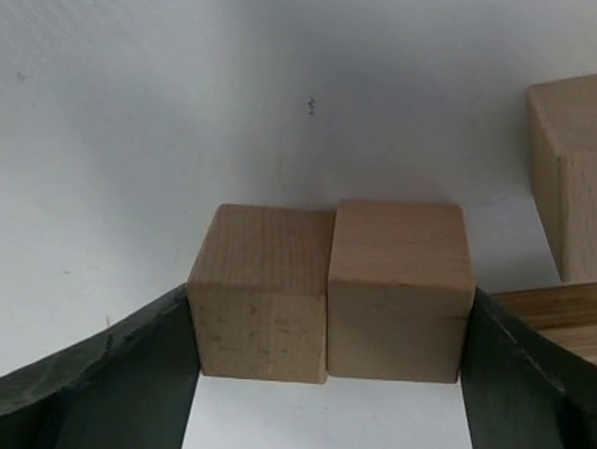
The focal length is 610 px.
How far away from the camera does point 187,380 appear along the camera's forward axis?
13.9cm

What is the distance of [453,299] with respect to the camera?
12.1 cm

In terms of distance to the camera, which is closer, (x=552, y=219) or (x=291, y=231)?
(x=552, y=219)

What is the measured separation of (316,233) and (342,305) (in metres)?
0.02

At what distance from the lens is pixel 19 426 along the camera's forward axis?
72mm

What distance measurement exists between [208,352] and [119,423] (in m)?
0.04

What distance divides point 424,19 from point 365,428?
0.13 metres

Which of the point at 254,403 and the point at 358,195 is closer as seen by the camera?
the point at 358,195

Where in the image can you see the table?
(76,41)

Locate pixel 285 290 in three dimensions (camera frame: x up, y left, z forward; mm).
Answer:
(-14, 3, 127)

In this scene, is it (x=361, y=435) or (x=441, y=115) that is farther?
(x=361, y=435)

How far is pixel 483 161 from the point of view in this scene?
0.444 feet

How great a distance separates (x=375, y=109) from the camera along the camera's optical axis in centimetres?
13.2

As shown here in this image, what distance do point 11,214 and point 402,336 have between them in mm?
105

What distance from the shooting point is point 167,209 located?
155 millimetres

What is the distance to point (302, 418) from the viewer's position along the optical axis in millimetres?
198

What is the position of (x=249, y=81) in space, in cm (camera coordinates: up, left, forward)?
(3.1, 1.0, 13.2)

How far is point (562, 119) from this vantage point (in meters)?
0.11
